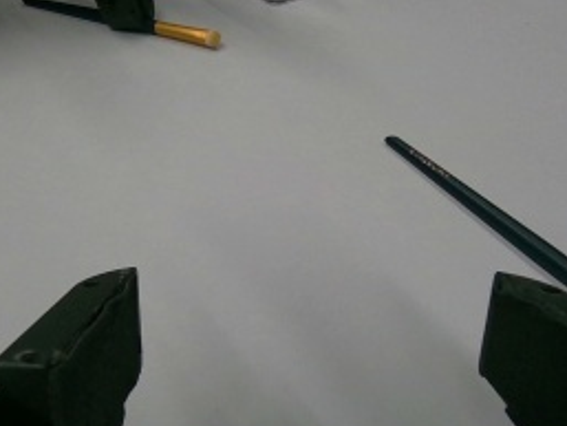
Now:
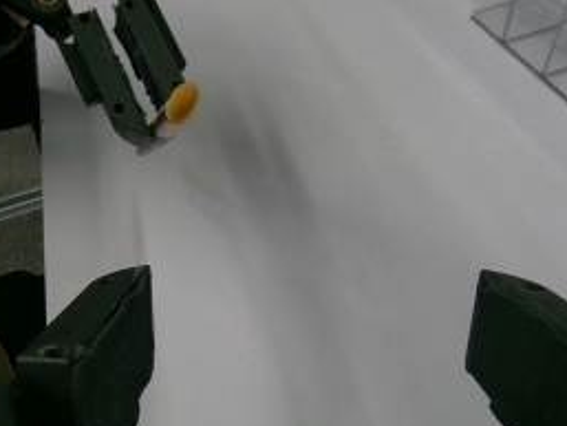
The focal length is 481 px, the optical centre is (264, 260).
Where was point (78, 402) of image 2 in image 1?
on the gripper
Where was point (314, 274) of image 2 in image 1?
[50, 126]
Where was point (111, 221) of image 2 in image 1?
out of view
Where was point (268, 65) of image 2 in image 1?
out of view
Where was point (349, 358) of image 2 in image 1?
[87, 174]
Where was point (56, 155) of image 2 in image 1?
out of view
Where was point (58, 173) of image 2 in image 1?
out of view
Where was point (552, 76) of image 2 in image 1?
out of view
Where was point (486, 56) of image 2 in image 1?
out of view
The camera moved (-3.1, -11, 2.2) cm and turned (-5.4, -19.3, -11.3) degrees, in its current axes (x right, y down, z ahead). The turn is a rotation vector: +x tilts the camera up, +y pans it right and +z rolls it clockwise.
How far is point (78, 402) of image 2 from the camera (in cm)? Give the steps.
Same point in image 1: it moves with the camera, so can't triangulate
Depth by eye: about 6.5 cm
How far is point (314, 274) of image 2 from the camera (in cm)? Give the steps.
Same point in image 1: (50, 126)
Lens distortion: small
Corrected for the turn = (50, 126) rotated by (5.4, 19.3, 11.3) degrees = (252, 65)
Parallax in y = 65 - 274 = -209 px
Pixels from centre = 65 - 260 = -195 px
Depth = (focal length * move down - pixels from centre * move ahead) / parallax = (481 * (-11) - (-195) * 2.2) / (-209) = (-5291 - (-429)) / (-209) = -4862 / (-209) = 23.3 cm
